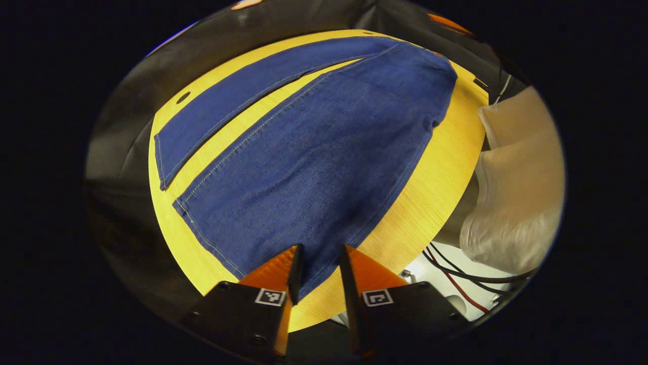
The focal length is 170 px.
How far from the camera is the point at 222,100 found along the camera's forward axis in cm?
19.6

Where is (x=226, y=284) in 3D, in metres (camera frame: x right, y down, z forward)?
(-0.051, 0.060, 0.059)

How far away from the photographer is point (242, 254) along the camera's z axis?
0.128m

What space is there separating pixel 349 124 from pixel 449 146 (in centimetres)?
13.4

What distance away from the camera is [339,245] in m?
0.131

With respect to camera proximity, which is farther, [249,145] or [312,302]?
[249,145]

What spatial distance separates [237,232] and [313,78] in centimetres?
25.4

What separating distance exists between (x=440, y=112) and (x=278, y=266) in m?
0.271

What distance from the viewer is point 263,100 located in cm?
19.1

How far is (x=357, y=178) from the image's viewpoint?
0.145 metres

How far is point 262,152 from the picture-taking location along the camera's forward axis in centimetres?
15.9

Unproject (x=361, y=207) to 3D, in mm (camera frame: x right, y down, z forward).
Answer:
(34, 21, 138)

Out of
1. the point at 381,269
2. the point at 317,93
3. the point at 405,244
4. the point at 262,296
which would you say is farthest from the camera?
the point at 317,93

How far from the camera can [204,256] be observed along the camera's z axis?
0.425ft

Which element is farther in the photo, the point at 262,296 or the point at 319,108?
the point at 319,108

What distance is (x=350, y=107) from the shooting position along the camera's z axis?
16.8cm

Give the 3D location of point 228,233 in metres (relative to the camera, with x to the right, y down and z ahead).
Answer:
(-0.095, 0.054, 0.134)

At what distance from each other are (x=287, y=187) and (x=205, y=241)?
0.382 ft

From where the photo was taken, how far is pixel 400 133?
15.4 centimetres

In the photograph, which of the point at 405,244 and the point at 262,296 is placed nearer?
the point at 262,296

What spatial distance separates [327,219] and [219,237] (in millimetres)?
113

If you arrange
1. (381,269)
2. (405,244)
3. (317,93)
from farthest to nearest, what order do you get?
(317,93) > (405,244) > (381,269)

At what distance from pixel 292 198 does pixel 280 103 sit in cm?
14.6
